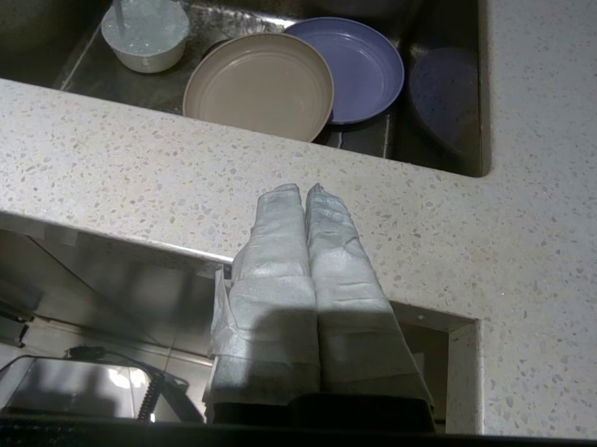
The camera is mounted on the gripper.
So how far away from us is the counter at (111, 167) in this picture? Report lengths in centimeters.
24.6 centimeters

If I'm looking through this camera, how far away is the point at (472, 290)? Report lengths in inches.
9.5 inches

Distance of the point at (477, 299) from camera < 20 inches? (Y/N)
Y

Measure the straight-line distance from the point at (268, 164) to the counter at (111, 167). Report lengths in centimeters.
10.1 centimeters

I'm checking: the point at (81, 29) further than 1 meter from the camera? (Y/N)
N

